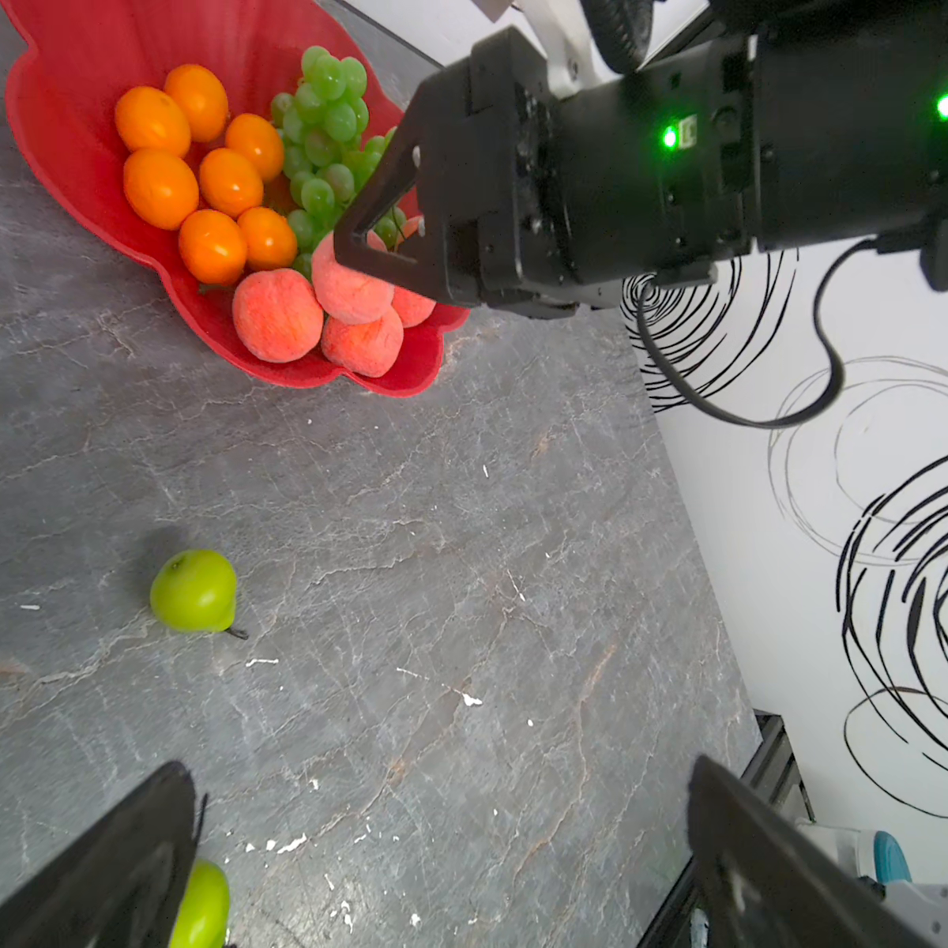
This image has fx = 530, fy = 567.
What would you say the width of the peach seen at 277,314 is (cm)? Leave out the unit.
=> 3.9
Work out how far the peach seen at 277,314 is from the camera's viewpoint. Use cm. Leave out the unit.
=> 24.2
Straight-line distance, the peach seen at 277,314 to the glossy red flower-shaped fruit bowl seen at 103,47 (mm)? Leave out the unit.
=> 144
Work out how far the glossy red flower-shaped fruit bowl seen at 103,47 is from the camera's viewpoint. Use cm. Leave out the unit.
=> 24.7
